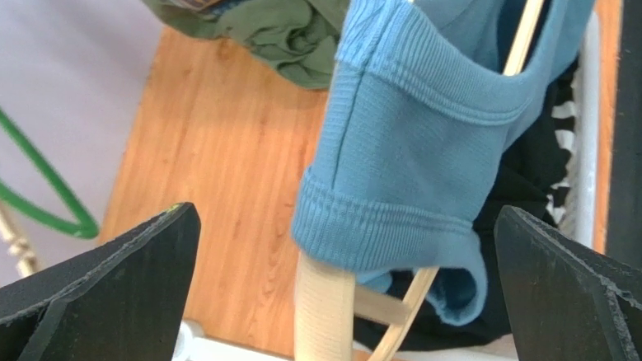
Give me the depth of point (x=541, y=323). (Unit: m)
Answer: 0.113 m
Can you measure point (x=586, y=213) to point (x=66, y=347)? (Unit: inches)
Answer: 17.0 in
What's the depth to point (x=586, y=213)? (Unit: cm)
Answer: 43.1 cm
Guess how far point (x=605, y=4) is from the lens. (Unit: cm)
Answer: 57.4 cm
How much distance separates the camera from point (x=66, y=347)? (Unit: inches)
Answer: 3.3 in
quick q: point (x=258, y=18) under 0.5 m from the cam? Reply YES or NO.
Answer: NO
